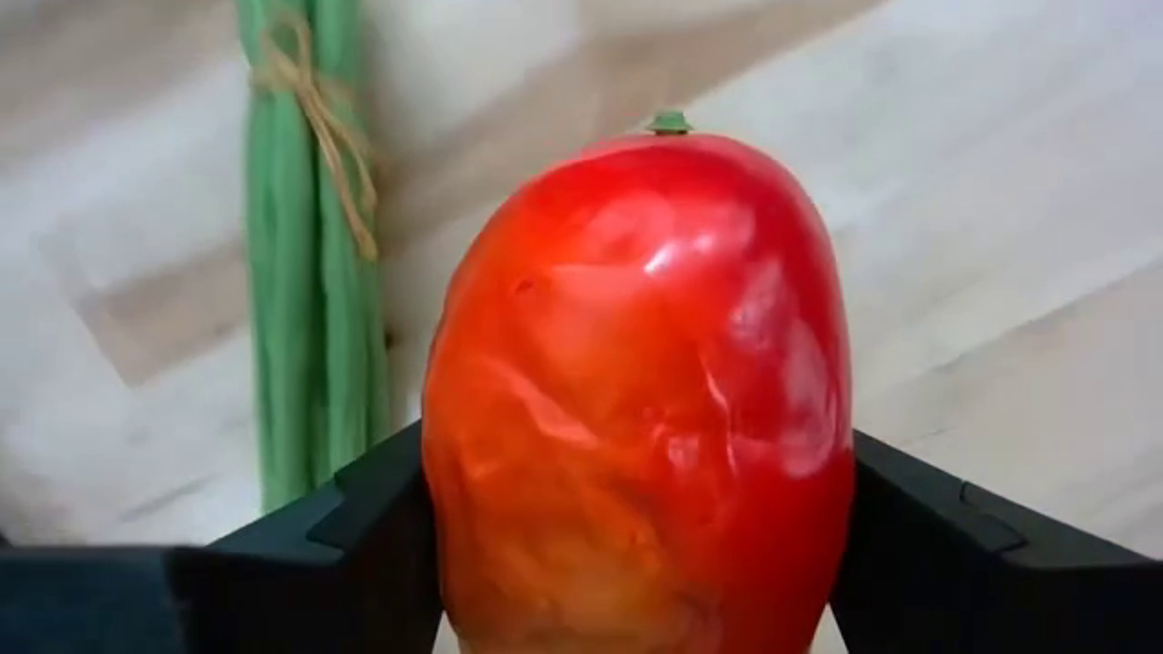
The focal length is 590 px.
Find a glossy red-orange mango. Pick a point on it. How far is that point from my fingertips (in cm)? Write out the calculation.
Where the fingertips would meet: at (639, 434), depth ≈ 11.0 cm
Glossy red-orange mango: at (640, 391), depth ≈ 6.7 cm
Forward = object depth − fingertip depth = 6.7 − 11.0 = -4.3 cm
Right of the fingertips ≈ -0.4 cm
Down from the fingertips ≈ -1.2 cm
Distance = √(forward² + right² + down²) = √((-4.3)² + (-0.4)² + (-1.2)²) = 4.5 cm
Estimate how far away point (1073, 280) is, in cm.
14.7
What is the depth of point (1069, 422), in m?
0.15
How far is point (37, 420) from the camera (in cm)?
14.9
